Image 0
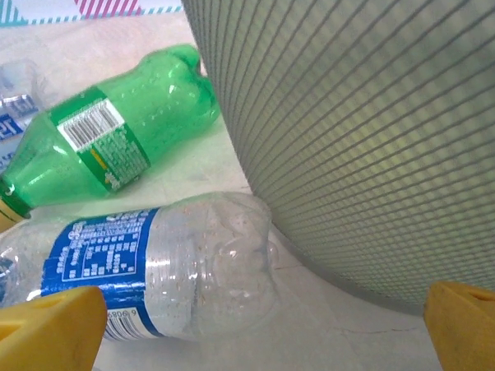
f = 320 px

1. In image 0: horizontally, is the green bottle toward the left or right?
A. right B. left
B.
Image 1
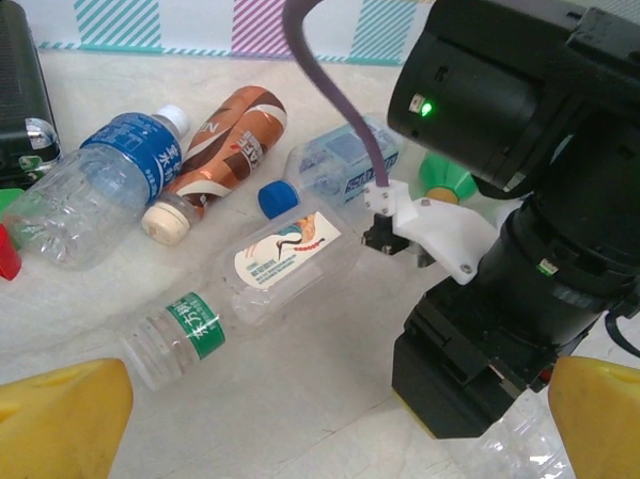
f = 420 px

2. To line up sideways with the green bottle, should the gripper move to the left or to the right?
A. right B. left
A.
